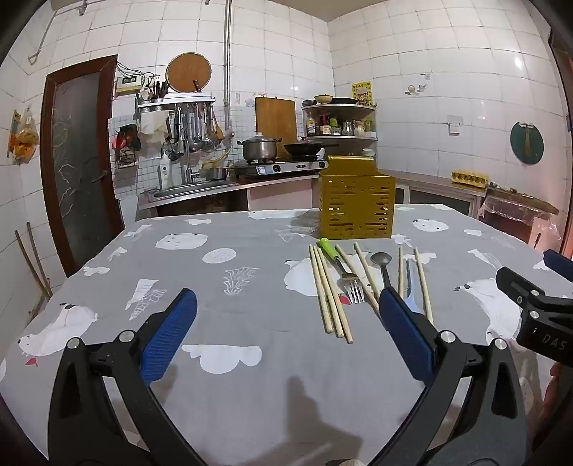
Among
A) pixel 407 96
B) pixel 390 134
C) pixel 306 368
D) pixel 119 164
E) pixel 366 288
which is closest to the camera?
pixel 306 368

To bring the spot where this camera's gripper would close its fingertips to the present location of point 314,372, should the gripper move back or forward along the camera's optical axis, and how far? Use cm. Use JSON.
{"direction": "forward", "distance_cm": 3.0}

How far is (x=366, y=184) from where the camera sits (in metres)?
0.398

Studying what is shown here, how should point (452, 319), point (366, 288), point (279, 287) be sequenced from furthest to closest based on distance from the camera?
point (279, 287) → point (366, 288) → point (452, 319)

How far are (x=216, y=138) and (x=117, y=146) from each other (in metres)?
0.754

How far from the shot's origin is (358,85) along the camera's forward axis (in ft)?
6.360

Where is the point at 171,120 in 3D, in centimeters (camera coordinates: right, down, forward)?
(-82.0, -77.3, 129.3)

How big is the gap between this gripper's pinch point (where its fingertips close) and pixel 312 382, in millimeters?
98

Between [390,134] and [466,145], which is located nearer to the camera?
[466,145]

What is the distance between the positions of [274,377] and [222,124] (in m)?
1.772

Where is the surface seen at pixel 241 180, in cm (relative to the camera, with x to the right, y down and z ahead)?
(-29.1, -30.9, 139.4)

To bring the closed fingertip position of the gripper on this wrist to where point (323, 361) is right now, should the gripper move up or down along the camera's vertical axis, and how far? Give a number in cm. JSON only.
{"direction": "down", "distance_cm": 8.5}

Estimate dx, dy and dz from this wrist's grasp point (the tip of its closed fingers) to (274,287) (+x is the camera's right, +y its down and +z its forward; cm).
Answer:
(-1.5, 4.4, 15.8)

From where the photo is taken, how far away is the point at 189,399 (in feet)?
0.421

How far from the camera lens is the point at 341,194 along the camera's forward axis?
16.02 inches

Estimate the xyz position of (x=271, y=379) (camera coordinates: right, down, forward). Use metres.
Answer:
(-0.013, 0.127, 0.155)

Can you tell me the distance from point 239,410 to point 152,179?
1633mm

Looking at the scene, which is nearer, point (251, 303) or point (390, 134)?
point (251, 303)

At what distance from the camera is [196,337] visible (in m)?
0.198

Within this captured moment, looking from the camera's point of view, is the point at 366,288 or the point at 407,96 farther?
the point at 407,96

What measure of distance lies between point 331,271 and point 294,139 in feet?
6.277

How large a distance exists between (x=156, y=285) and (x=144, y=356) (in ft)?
0.896

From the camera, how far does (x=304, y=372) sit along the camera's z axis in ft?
0.531

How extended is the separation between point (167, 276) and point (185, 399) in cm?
21.8

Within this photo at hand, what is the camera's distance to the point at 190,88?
1316mm

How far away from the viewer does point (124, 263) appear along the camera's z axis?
335mm

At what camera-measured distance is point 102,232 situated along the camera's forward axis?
1156 mm
